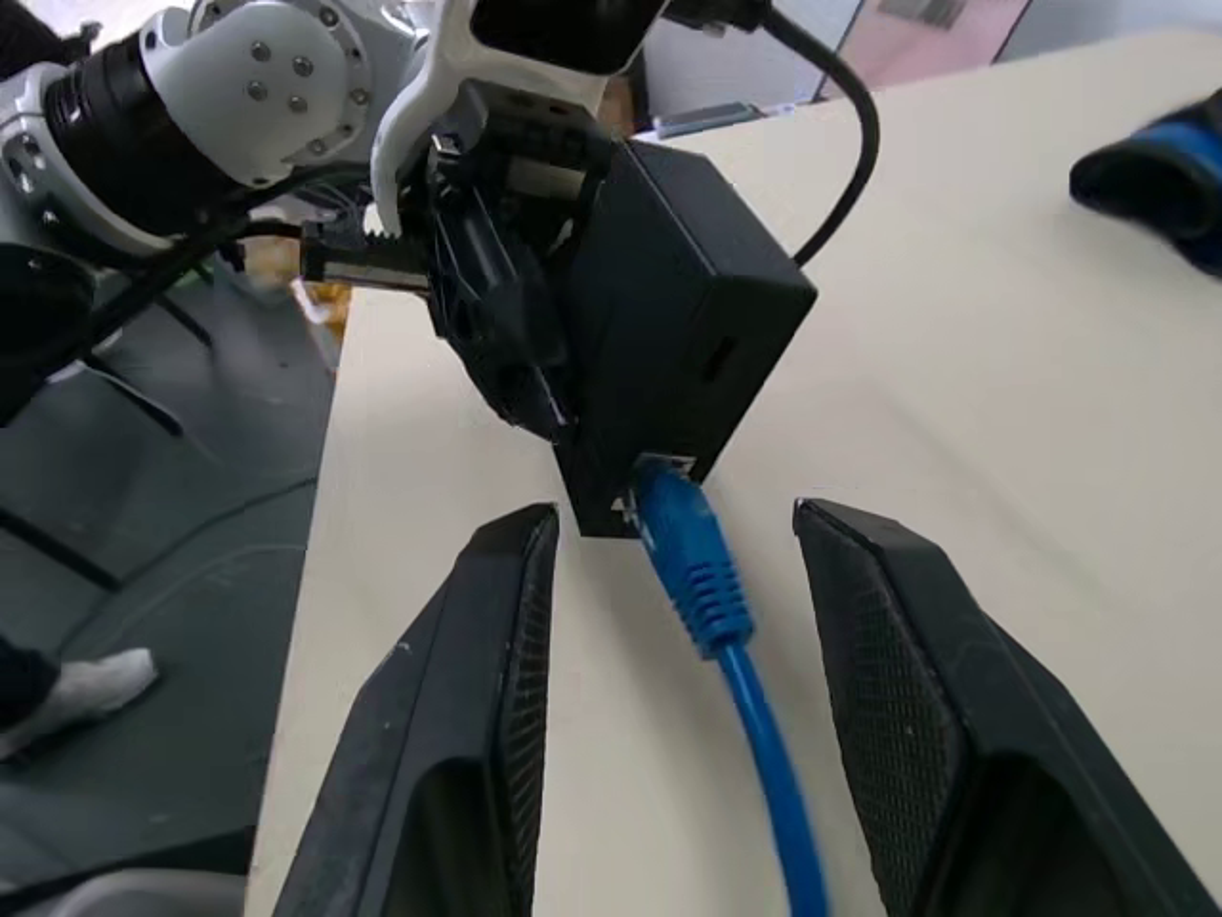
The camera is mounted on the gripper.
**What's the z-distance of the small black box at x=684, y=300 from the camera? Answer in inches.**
around 4.1 inches

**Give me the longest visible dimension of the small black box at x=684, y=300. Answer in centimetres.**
around 6.4 centimetres

